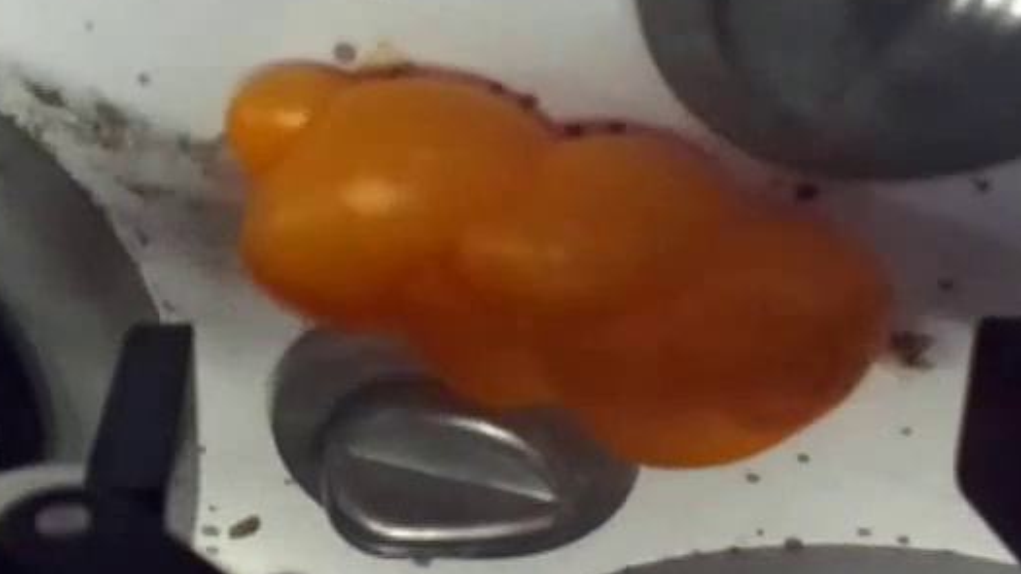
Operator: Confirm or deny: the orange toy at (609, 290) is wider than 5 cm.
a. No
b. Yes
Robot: a. No
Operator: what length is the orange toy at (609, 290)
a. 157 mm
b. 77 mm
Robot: b. 77 mm
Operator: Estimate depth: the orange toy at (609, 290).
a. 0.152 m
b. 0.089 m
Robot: a. 0.152 m
